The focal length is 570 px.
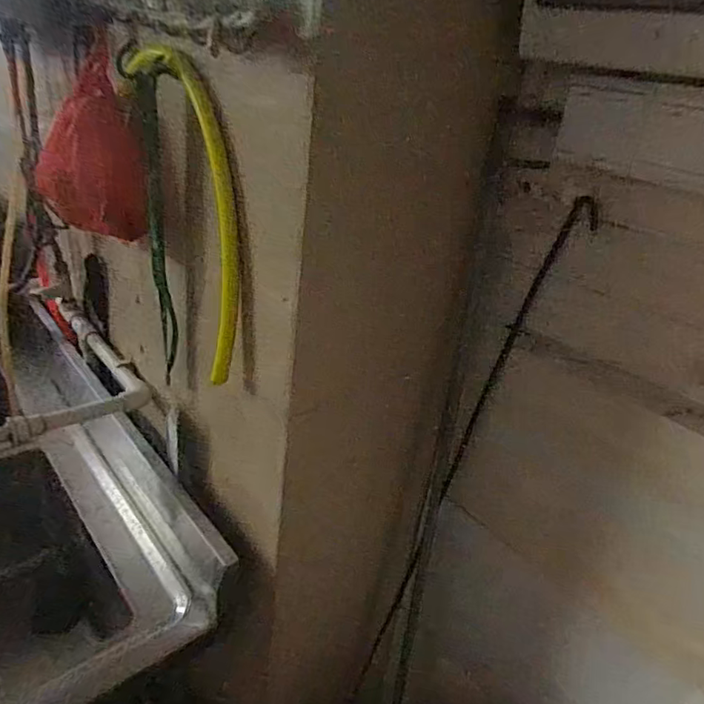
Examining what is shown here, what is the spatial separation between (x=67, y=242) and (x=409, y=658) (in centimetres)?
96.7

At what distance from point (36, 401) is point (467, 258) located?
0.937 meters

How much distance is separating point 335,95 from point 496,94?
185mm

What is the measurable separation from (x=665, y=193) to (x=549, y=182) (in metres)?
0.128

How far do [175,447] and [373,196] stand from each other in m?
0.481

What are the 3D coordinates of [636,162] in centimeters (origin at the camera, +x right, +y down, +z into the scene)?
(29.4, -19.6, 59.4)

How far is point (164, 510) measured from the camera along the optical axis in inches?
35.12

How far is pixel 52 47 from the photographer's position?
97.5cm

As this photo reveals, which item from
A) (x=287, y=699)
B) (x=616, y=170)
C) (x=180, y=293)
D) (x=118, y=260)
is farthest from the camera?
(x=287, y=699)

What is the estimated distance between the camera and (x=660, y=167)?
578mm

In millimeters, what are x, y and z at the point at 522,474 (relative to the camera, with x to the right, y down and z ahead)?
(240, 172, 807)

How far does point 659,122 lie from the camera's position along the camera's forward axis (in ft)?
1.834

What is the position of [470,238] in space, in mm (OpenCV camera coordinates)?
(152, -145, 737)

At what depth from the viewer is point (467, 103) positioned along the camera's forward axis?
67.1 cm

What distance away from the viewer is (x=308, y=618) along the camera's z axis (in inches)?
38.57

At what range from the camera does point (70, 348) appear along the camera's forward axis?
1.156m

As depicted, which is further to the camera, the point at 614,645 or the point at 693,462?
the point at 614,645

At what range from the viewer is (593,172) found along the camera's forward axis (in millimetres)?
631

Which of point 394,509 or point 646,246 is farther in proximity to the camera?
point 394,509

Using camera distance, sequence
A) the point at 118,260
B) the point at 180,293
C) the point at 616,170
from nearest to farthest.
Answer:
the point at 616,170 < the point at 180,293 < the point at 118,260

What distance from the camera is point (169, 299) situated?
2.549 ft

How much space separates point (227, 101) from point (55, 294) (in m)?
0.718
